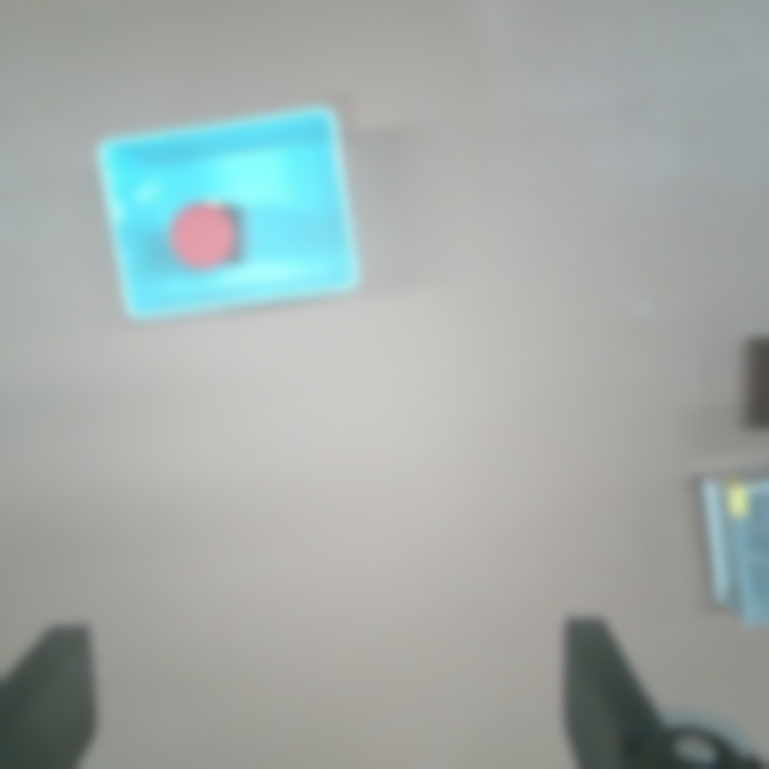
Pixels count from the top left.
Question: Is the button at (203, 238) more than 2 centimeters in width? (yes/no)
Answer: yes

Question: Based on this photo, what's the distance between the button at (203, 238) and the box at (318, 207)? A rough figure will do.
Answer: 10 centimeters

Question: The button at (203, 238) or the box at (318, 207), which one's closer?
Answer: the button

